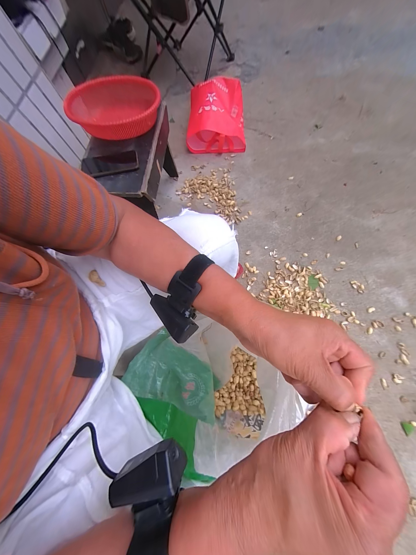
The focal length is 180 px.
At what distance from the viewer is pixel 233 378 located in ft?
1.786

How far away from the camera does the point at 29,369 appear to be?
0.175 metres

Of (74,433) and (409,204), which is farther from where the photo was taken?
(409,204)

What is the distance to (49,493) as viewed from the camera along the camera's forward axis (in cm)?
21.8

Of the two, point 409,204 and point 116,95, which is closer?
point 116,95

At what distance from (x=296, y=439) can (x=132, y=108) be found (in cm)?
104.5

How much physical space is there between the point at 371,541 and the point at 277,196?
3.239ft

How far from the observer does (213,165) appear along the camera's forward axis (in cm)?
100.7

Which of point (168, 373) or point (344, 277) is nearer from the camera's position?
point (168, 373)

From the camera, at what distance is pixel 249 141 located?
1.027 metres

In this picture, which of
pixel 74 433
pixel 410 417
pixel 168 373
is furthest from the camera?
pixel 410 417

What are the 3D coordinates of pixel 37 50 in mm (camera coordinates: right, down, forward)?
(-734, -972, 780)

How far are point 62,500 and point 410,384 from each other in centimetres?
94.9

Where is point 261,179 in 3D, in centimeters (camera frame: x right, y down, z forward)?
(27.5, -50.4, 93.2)

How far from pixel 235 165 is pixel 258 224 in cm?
40.3

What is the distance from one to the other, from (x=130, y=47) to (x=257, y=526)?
279.9 cm

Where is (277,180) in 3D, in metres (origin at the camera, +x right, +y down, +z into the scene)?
(0.353, -0.493, 0.923)

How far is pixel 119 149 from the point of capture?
59.5 cm

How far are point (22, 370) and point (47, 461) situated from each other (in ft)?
0.546

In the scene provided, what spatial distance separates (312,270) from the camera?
29.35 inches

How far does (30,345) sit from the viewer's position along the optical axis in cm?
17.6

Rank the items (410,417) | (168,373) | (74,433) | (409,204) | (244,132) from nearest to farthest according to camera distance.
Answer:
1. (74,433)
2. (168,373)
3. (410,417)
4. (409,204)
5. (244,132)

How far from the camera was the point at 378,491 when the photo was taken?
11.3 cm
